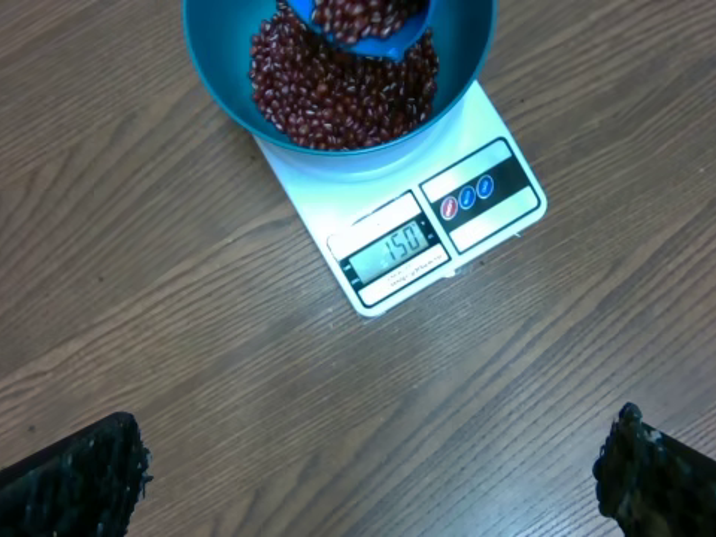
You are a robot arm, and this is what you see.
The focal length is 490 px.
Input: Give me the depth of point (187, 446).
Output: Approximately 0.35 meters.
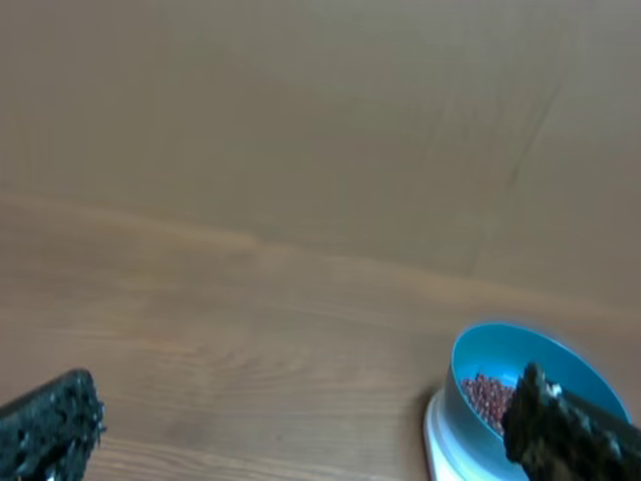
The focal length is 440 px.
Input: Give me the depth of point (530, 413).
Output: Approximately 0.09 meters.
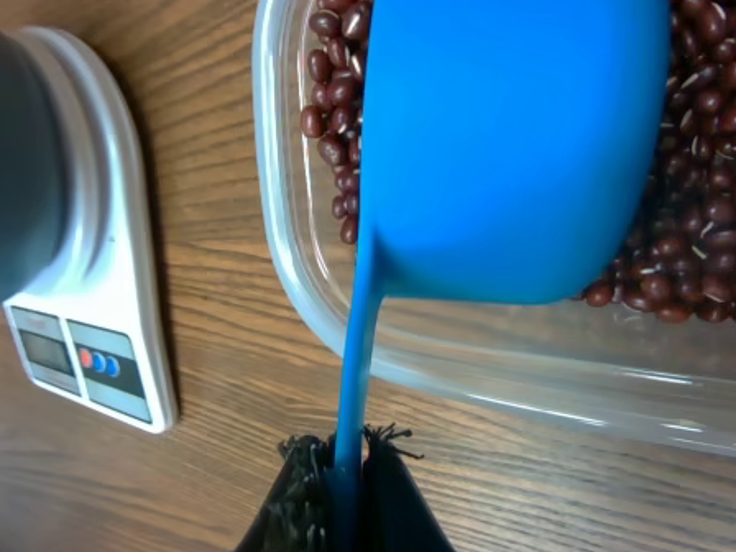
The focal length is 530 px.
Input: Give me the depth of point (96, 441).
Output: Approximately 0.36 meters.
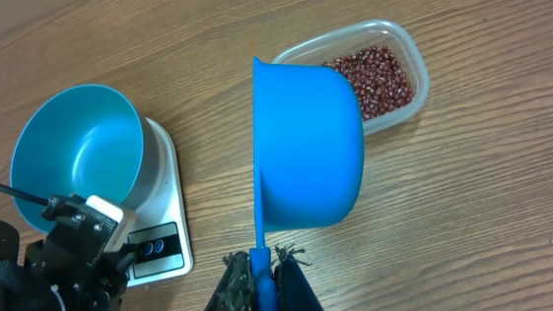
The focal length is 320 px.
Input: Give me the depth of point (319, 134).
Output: Approximately 0.10 meters.
